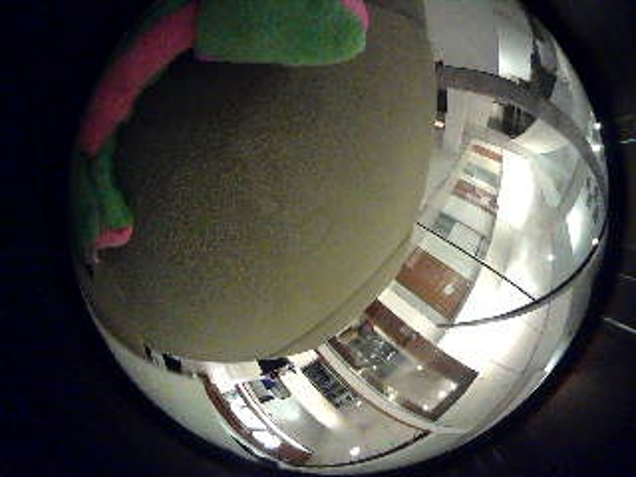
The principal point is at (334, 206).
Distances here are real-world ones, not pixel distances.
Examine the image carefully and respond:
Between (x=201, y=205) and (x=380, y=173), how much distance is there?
18.6 centimetres

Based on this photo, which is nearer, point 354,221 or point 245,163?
point 245,163

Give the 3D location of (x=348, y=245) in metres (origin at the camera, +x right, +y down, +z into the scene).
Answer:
(0.017, 0.066, 0.218)

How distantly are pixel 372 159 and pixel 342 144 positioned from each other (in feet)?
0.17

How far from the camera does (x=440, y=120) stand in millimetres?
4363

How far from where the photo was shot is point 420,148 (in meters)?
0.25

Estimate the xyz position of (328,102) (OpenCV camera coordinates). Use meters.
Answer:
(-0.006, -0.074, 0.099)

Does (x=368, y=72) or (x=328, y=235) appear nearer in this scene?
(x=368, y=72)

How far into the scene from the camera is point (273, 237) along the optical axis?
4.73 inches

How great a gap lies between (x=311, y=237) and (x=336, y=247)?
0.06 m

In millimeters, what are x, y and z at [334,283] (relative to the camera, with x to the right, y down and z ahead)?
(-5, 151, 256)

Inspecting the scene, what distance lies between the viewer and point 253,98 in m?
0.07

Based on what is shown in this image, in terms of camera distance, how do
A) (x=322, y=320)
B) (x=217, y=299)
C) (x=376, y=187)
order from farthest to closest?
1. (x=322, y=320)
2. (x=376, y=187)
3. (x=217, y=299)

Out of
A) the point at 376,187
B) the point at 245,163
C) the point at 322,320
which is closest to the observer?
the point at 245,163

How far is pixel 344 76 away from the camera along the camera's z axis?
95 millimetres

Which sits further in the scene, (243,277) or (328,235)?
(328,235)

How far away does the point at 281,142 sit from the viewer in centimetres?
9.1

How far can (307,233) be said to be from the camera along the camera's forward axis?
0.15 meters

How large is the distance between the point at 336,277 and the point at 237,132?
25.6 cm

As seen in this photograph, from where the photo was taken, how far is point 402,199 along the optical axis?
292 mm

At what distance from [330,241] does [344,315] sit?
1.572 feet

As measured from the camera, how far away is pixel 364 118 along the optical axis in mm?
129

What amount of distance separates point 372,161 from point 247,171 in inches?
5.11
